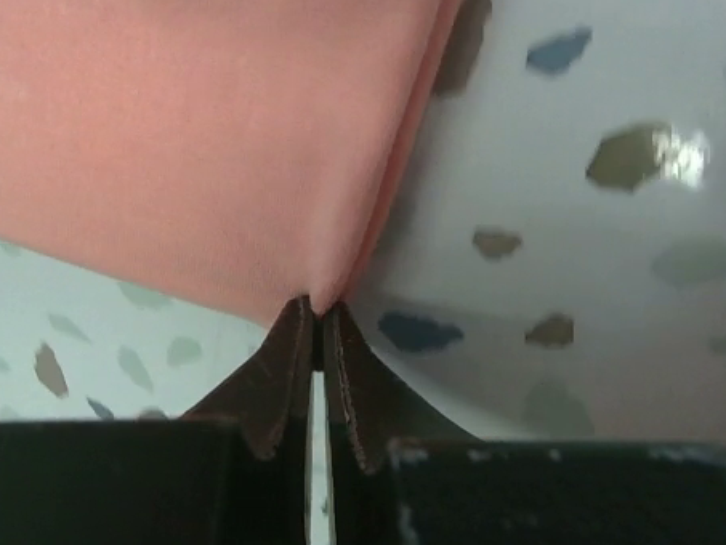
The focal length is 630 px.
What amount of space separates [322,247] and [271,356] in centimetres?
3.9

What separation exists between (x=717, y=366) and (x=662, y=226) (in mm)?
34

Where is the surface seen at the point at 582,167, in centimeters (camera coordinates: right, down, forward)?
(4.2, -2.0, 12.3)

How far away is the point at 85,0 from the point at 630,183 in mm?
117

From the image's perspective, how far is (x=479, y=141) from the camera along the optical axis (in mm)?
125

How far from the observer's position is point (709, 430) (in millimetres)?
143

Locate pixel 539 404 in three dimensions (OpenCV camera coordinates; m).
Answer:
(0.041, 0.031, 0.152)

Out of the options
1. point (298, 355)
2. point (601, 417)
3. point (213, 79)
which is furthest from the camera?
point (601, 417)

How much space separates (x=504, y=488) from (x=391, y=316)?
0.389 feet

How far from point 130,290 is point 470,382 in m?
0.094

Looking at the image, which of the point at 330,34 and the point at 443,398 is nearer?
the point at 330,34

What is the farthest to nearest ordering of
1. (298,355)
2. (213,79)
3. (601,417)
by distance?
(601,417) → (213,79) → (298,355)

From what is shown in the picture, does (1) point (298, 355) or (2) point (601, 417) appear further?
(2) point (601, 417)

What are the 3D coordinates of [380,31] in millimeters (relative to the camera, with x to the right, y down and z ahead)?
(3, -44, 114)

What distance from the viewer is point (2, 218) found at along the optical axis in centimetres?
16.2

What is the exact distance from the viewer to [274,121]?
12.9cm

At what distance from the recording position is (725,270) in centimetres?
12.5

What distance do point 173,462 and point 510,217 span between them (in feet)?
0.357

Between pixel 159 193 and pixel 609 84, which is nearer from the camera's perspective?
pixel 609 84

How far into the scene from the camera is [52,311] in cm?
18.5

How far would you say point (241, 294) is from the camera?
0.152 meters

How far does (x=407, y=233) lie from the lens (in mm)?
140

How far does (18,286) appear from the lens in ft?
0.603
